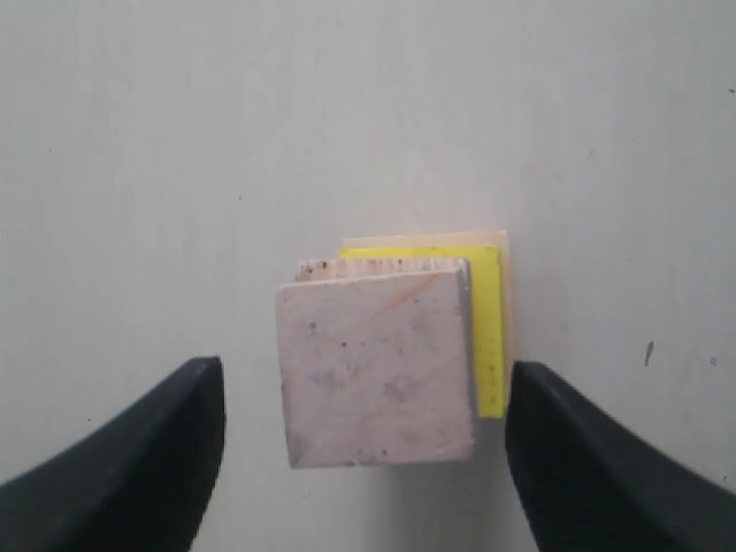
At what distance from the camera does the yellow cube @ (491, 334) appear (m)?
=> 0.200
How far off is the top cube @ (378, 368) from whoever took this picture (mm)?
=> 119
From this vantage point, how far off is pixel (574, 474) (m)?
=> 0.088
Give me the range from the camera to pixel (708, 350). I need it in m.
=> 0.311
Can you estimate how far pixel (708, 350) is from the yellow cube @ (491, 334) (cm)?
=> 18.2
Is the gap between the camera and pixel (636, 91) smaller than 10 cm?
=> Nope.
